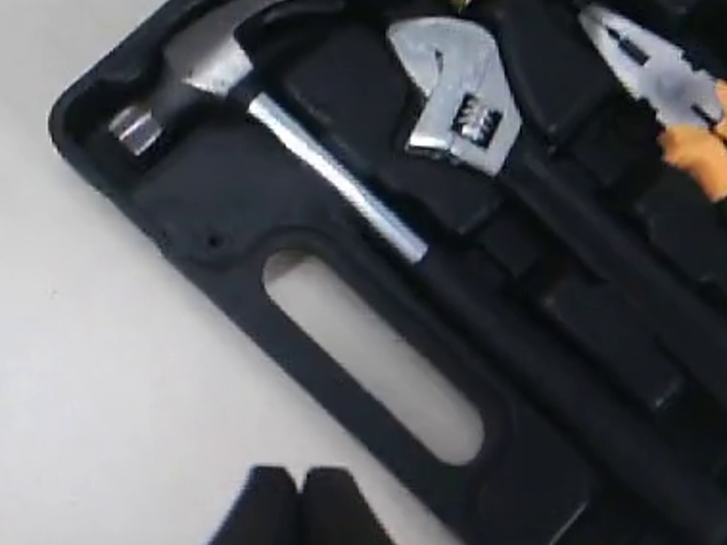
Prompt: Guess how far the silver adjustable wrench at (459, 91) is from the lens.
Response: Somewhere near 34.2 cm.

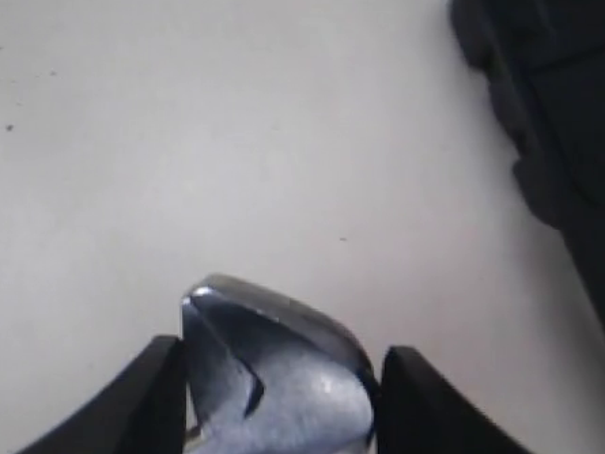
Prompt: Guess how far the toolbox at (594, 102) is from the lens.
Response: Somewhere near 18.4 cm.

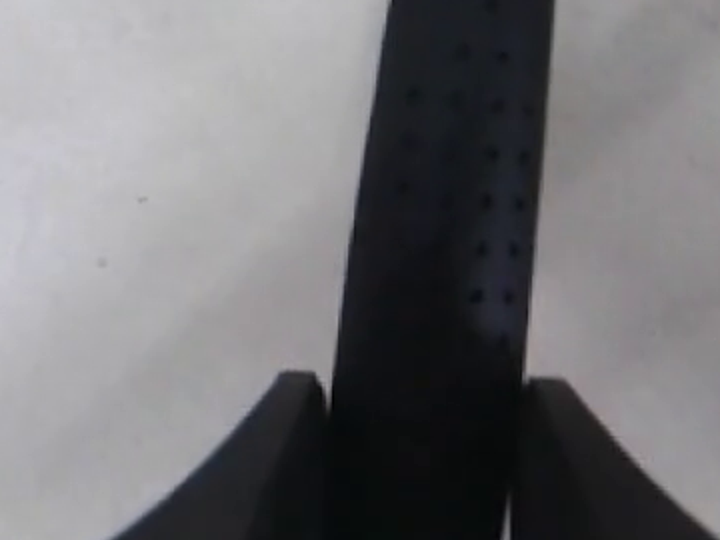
Prompt: Guess how far the hammer at (461, 67) is from the lens.
Response: Somewhere near 11.5 cm.

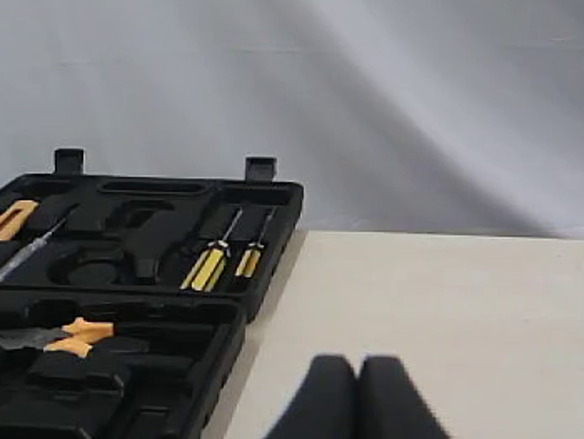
Prompt: Guess how far pixel (124, 27) is from the lens.
Response: Somewhere near 111.6 cm.

